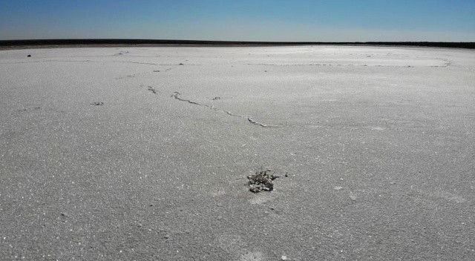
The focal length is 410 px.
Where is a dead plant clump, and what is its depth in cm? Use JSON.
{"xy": [261, 181], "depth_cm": 427.1}
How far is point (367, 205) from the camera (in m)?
3.90
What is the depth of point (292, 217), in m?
3.77
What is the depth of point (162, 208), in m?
3.86
